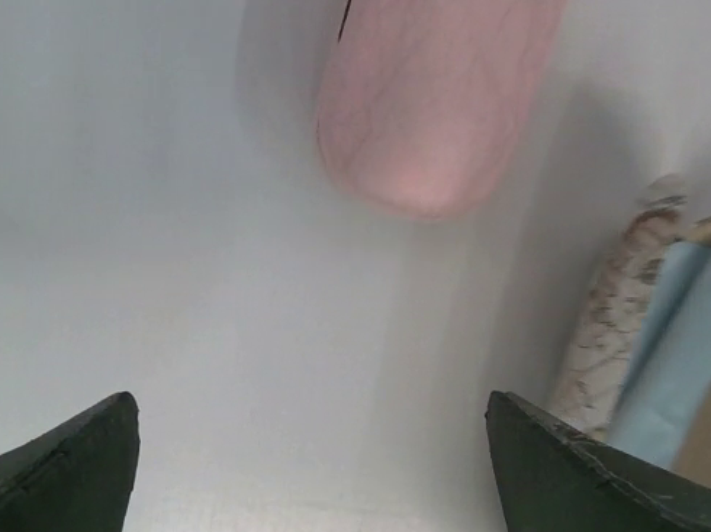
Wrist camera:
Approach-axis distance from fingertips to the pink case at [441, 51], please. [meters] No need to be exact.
0.08 meters.
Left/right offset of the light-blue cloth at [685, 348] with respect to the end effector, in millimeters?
Right 129 millimeters.
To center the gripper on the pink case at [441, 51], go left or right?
Right.
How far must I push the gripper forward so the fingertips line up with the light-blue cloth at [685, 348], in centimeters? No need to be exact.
5 centimeters.
